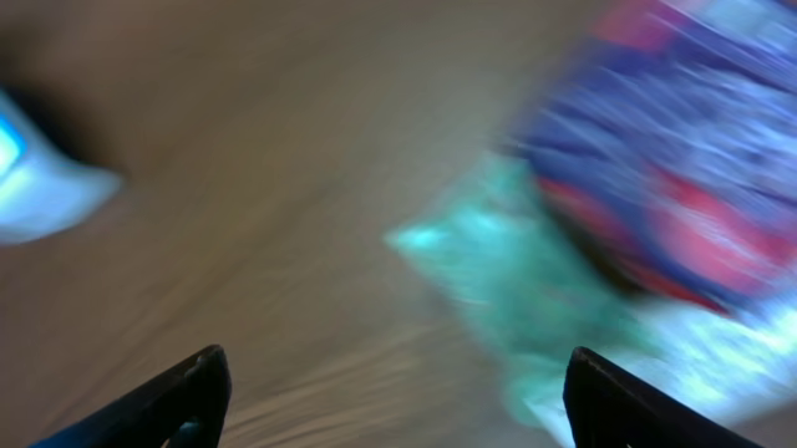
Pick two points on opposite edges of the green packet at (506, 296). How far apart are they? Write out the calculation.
Physical size ≈ 8.0 cm
Endpoints: (467, 325), (573, 248)
Size in pixels = √((573 − 467)² + (325 − 248)²) = 131 px
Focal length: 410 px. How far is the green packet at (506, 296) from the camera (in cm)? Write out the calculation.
Distance from the camera = focal length × physical size / size in pixels = 410 × 8.0 / 131 = 25.0 cm
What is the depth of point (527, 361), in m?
0.247
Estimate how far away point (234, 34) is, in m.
0.287
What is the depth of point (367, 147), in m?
0.266
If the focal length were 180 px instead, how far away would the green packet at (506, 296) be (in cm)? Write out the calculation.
Distance from the camera = focal length × physical size / size in pixels = 180 × 8.0 / 131 = 11.0 cm
